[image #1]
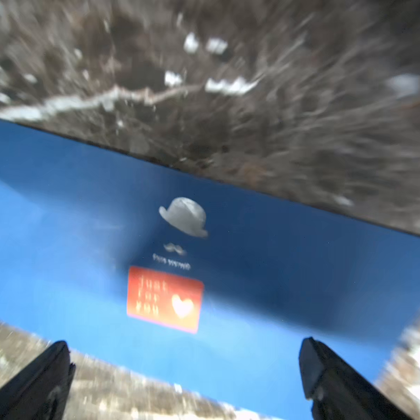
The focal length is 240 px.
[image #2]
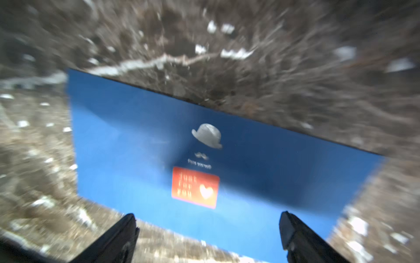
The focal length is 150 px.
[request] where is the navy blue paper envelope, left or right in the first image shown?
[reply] left
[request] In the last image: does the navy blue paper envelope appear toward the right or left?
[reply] left
